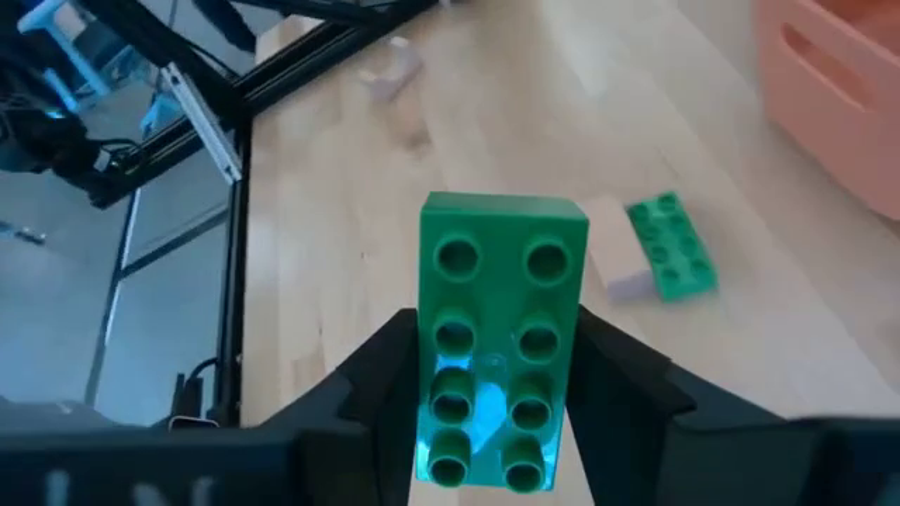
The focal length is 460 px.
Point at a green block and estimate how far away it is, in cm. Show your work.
Location: (504, 243)
Edge pixels: (419, 339), (571, 346)
Apparent size = √((571 − 419)² + (346 − 339)²) = 152 px
Physical size ≈ 2.9 cm
Depth = focal length × physical size ÷ apparent size = 460 × 2.9 ÷ 152 = 8.8 cm
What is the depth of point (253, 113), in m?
0.596
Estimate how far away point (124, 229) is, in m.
2.250
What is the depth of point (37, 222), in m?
2.718
